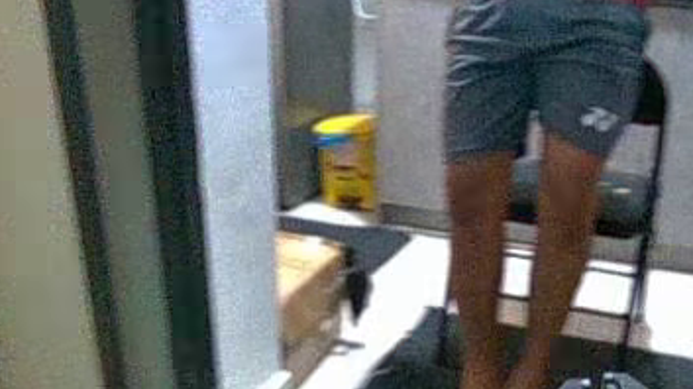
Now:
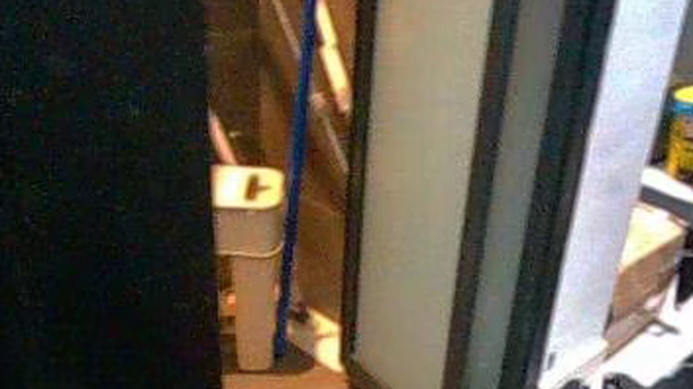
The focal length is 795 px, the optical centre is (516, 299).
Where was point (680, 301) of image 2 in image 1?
[355, 317]
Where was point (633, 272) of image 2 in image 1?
[297, 300]
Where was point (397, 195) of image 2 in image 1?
[9, 278]
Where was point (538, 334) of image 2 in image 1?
[209, 382]
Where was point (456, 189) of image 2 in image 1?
[70, 256]
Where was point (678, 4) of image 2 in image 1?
[260, 42]
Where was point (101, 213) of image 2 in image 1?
out of view
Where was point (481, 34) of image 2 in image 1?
[51, 98]
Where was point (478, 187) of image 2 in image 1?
[91, 249]
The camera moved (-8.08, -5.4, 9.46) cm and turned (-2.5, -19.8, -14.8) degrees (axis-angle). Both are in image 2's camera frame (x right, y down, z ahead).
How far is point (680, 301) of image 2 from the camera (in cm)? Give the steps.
In image 1: (355, 317)
Lens distortion: small
With the camera's turn undone = (355, 317) rotated by (2.5, 19.8, 14.8) degrees = (635, 276)
Shift in x = 635 - 680 = -45 px
Pixels from centre = 635 - 516 = 119 px
Depth = (focal length × move right - pixels from centre × move ahead) / shift = (795 × (-8.08) - 119 × 9.46) / (-45) = (-6423.6 - 1125.74) / (-45) = -7549.34 / (-45) = 167.8 cm
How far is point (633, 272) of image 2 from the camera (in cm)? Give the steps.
In image 1: (297, 300)
Lens distortion: small
With the camera's turn undone = (297, 300) rotated by (2.5, 19.8, 14.8) degrees = (585, 246)
Shift in x = 585 - 633 = -48 px
Pixels from centre = 585 - 516 = 69 px
Depth = (focal length × move right - pixels from centre × move ahead) / shift = (795 × (-8.08) - 69 × 9.46) / (-48) = (-6423.6 - 652.74) / (-48) = -7076.34 / (-48) = 147.4 cm
